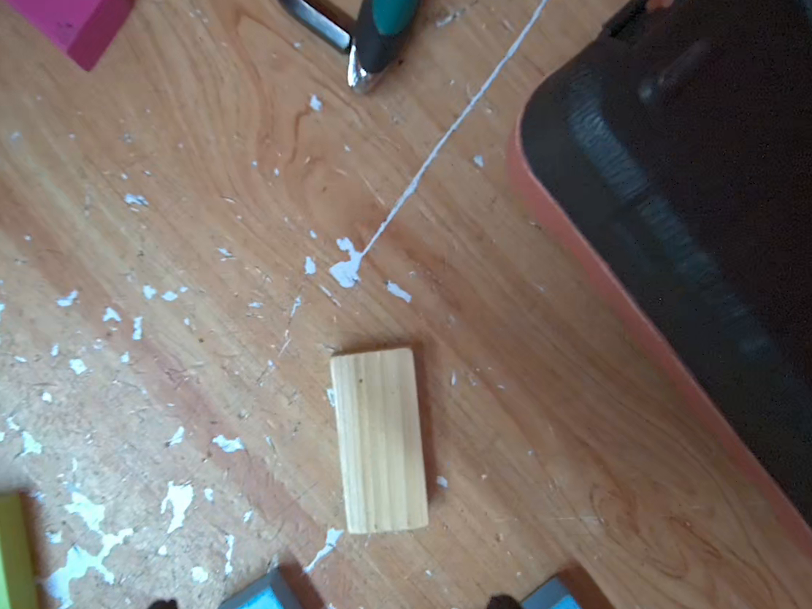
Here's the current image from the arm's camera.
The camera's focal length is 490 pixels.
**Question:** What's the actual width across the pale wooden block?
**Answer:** 1.2 inches.

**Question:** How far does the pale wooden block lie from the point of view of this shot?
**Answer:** 6.9 inches.

